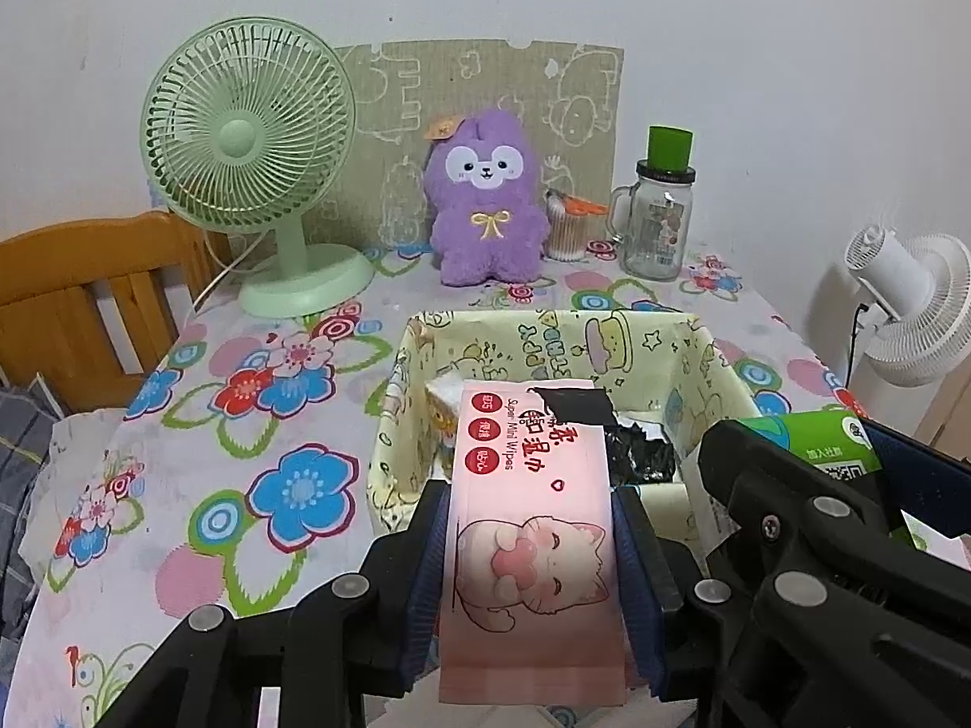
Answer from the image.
**Starting above the green desk fan, does the gripper need to move right in the image to reach the purple plush toy?**
Yes.

**A list sorted from nearest to farthest from the camera puts the pink wipes pack before the purple plush toy. Is that order correct or wrong?**
Correct.

**From the camera's view, can you rule out the purple plush toy being to the right of the green lid?**
Yes.

**In a left-right mirrored copy of the photo, which side of the green desk fan is the pink wipes pack on, right or left?**
Left.

**Moving the purple plush toy and the pink wipes pack only sideways so that one eclipses the other as seen from the camera, which does the eclipsing, the pink wipes pack or the purple plush toy?**
The pink wipes pack.

**If the centre marker had to be moved to sit on the green lid, should the marker go right or left?**
Right.

